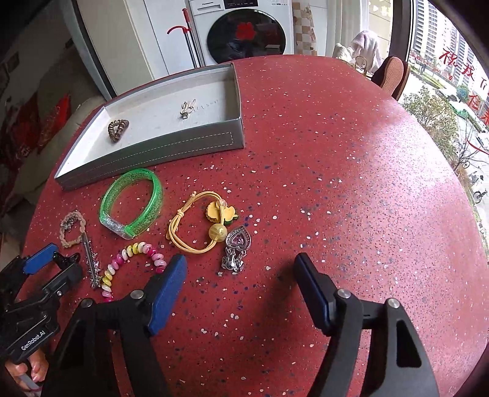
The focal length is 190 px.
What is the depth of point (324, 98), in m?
0.23
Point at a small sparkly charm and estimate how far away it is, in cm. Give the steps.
Location: (238, 240)
Edges: (226, 246), (246, 250)
Size in pixels = sqrt((246 - 226)^2 + (250 - 246)^2) = 20 px
Actual size ≈ 1.4 cm
Depth = focal length * actual size / size in pixels = 190 * 1.4 / 20 = 13.3 cm
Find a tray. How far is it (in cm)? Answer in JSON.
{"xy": [214, 91], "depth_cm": 26.3}
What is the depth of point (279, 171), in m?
0.17
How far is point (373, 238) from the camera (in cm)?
12.1
